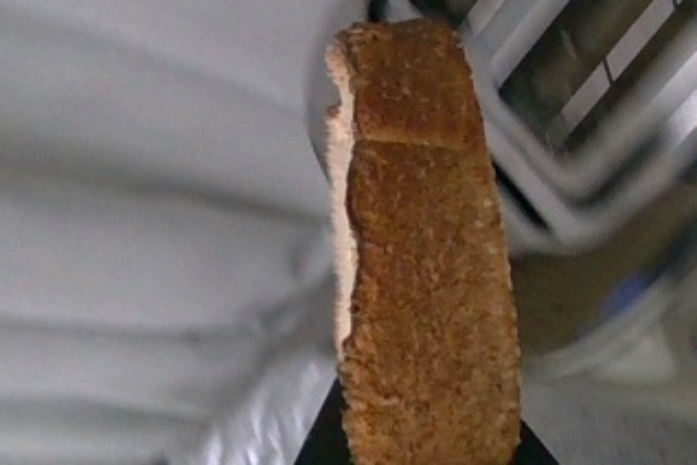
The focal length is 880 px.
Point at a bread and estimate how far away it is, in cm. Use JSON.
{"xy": [426, 314], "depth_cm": 7.8}
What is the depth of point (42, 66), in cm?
40.5
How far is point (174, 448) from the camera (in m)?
0.549
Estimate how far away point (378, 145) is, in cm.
8.6
